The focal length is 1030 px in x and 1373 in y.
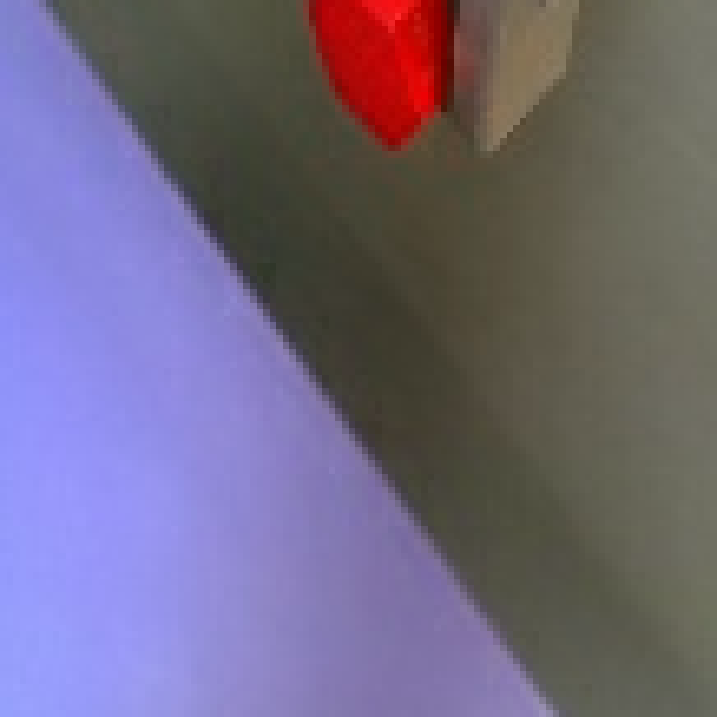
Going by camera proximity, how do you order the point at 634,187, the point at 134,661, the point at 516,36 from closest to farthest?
the point at 134,661 < the point at 516,36 < the point at 634,187

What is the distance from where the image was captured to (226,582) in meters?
0.110

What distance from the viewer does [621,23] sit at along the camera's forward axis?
20.5cm

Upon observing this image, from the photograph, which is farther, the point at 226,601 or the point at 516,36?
the point at 516,36

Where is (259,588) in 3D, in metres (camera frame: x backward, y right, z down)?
(-0.110, -0.010, 0.018)

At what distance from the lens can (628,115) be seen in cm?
19.7

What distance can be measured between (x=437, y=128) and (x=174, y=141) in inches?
1.97

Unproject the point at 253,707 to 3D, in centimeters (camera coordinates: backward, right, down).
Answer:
(-10.6, -1.0, 2.6)

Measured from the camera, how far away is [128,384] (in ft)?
0.385

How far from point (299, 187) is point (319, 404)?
0.261 ft

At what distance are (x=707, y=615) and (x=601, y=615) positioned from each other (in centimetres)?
1.7

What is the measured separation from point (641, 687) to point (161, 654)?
0.275 ft

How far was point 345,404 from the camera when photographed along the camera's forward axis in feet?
0.577

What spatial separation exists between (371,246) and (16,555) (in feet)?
0.297

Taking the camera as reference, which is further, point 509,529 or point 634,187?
point 634,187

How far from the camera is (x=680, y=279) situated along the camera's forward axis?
7.27 inches

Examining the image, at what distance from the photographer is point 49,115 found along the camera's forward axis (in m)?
0.129

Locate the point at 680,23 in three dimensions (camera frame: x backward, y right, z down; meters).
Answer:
(-0.205, 0.066, -0.051)

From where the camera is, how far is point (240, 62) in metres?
0.201

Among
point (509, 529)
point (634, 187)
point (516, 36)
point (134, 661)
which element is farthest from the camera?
point (634, 187)

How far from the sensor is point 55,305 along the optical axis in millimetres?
121

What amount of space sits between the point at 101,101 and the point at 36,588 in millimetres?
47

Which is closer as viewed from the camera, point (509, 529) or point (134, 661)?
point (134, 661)
